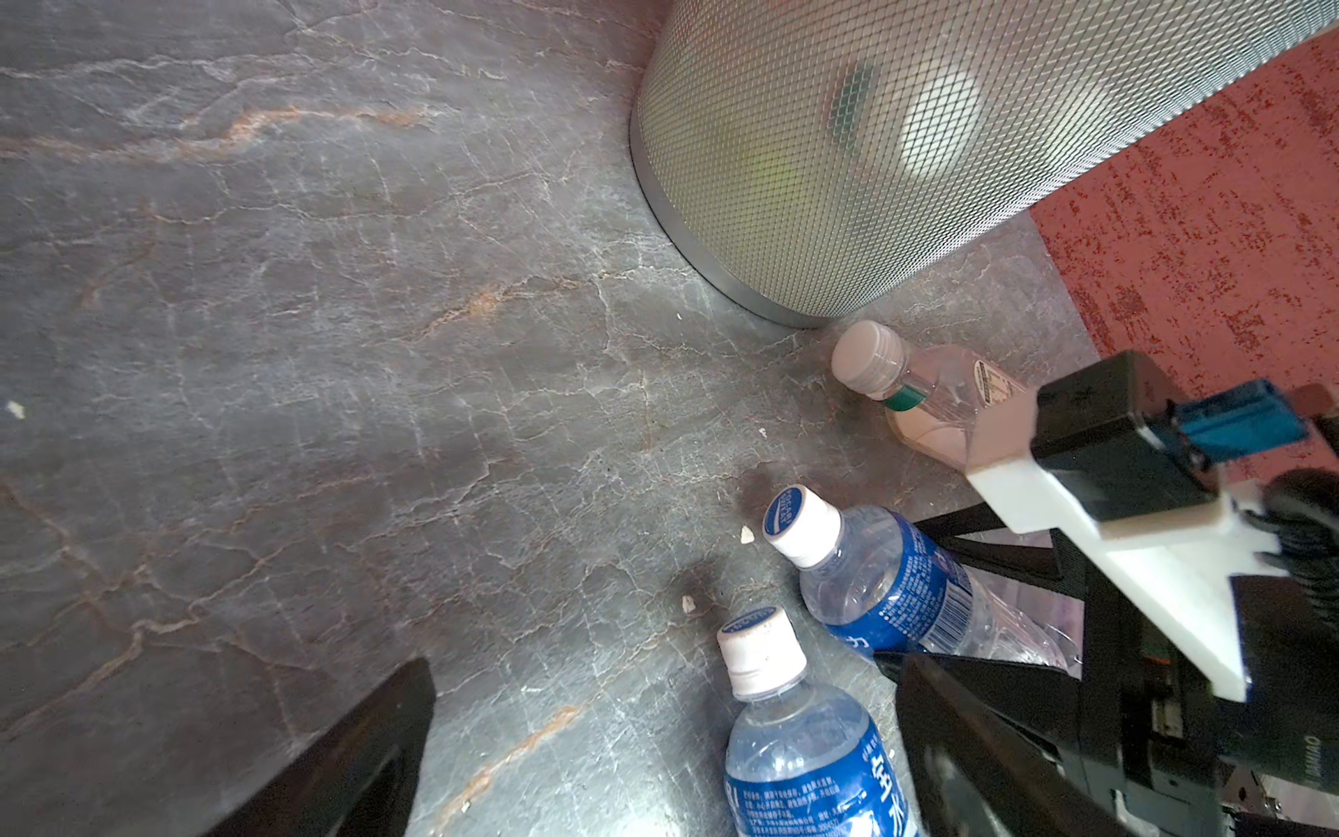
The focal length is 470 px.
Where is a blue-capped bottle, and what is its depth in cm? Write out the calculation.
Position in the image: (886, 588)
Edge pixels: (865, 653), (944, 551)
Apparent span = sqrt((944 - 865)^2 + (653 - 551)^2) = 129 px
Physical span: about 5.6 cm
Depth = focal length * physical span / apparent span = 470 * 5.6 / 129 = 20.4 cm
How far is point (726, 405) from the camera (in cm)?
26.9
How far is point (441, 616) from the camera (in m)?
0.172
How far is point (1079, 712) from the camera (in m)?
0.146
